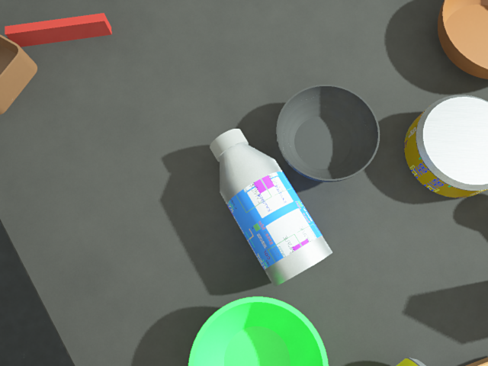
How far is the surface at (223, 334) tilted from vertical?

38 deg

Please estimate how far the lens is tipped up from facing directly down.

15 deg

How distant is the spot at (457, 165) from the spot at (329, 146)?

10.5 centimetres

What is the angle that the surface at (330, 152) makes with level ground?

0 deg

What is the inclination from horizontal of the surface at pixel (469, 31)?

0 deg

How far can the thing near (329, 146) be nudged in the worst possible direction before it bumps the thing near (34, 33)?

18.9 centimetres

